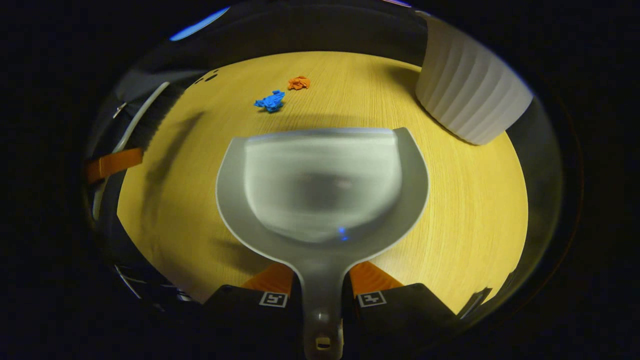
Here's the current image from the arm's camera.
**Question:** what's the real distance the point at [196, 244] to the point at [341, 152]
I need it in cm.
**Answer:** Approx. 23.2 cm

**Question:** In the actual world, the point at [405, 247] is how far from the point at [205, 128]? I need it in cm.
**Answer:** Approx. 37.0 cm

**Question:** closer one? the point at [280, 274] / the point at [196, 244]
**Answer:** The point at [280, 274]

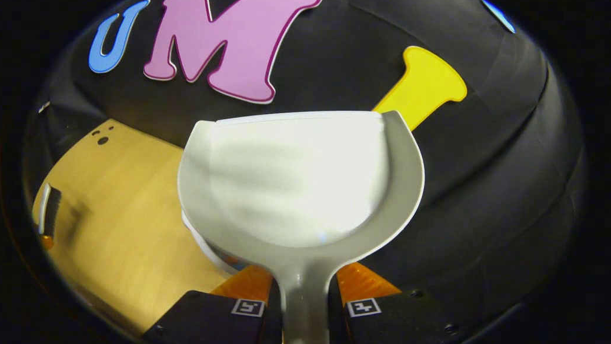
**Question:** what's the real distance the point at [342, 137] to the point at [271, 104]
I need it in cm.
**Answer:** Approx. 25.3 cm

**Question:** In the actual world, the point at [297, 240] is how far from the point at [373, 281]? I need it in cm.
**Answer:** Approx. 7.4 cm

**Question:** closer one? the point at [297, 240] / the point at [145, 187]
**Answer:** The point at [297, 240]

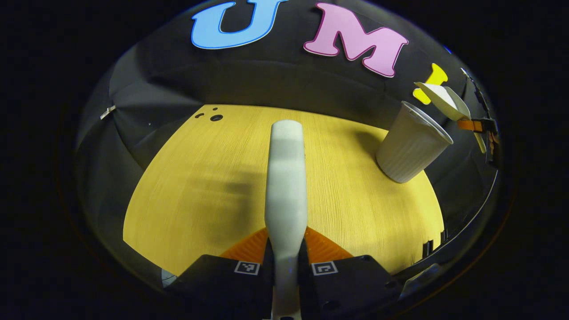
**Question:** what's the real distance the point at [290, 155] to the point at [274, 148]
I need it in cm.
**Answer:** Approx. 1.8 cm

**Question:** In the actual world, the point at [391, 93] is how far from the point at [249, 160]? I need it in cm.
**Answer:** Approx. 65.4 cm

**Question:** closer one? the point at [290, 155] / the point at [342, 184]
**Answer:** The point at [290, 155]

